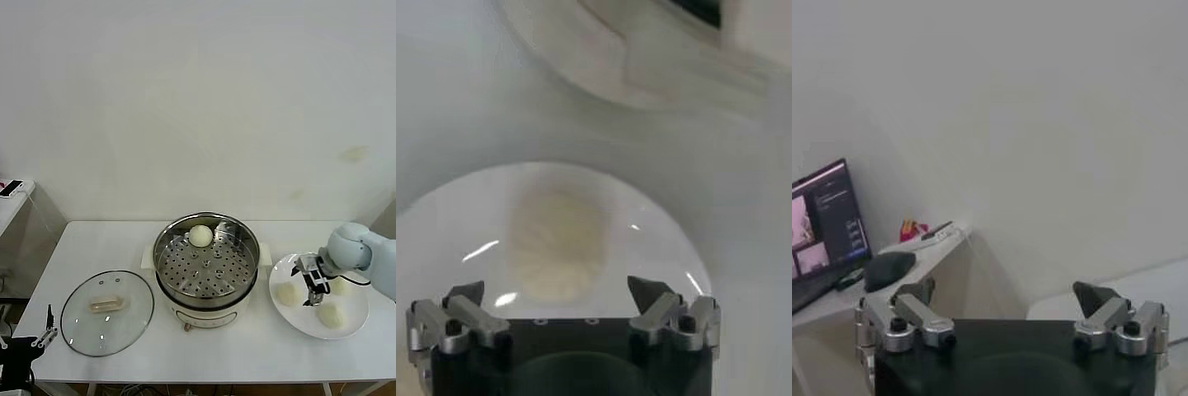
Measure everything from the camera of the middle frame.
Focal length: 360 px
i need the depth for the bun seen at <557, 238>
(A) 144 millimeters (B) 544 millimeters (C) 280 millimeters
(C)
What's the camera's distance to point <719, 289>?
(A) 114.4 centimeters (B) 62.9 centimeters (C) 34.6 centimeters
(C)
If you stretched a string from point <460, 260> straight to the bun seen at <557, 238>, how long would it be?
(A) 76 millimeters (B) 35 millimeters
(A)
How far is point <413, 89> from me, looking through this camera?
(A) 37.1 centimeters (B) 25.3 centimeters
(B)
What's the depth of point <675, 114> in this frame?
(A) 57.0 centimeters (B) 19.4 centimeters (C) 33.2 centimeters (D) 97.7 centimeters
(C)
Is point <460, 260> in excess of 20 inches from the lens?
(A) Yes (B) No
(B)
